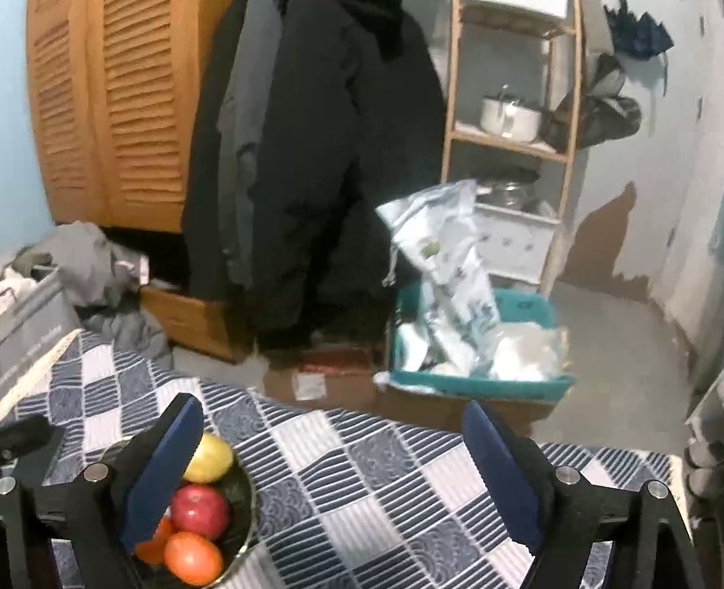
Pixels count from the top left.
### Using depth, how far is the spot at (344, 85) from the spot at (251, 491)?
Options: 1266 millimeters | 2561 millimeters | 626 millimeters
626 millimeters

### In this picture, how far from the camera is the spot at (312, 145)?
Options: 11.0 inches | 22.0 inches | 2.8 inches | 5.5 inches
22.0 inches

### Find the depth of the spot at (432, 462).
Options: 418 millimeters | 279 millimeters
418 millimeters

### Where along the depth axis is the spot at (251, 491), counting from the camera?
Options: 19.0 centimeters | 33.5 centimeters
33.5 centimeters

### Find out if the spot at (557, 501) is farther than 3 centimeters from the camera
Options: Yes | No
Yes

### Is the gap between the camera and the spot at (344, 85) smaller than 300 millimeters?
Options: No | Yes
No

